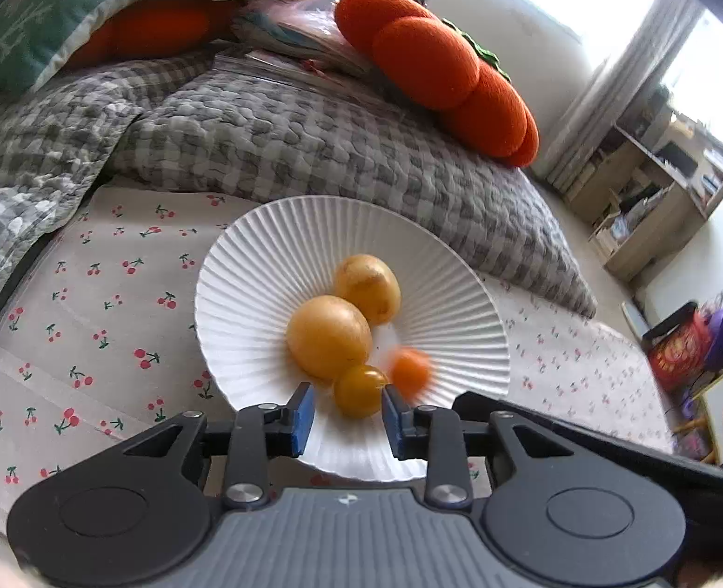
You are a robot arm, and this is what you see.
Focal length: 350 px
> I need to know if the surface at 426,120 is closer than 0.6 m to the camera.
Yes.
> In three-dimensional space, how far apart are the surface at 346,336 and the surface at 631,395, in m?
I get 0.427 m.
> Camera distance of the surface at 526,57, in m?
It's about 1.598 m away.
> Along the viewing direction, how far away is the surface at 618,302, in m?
Approximately 1.430 m.
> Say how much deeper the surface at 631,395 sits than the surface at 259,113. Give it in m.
I'd say 0.076 m.
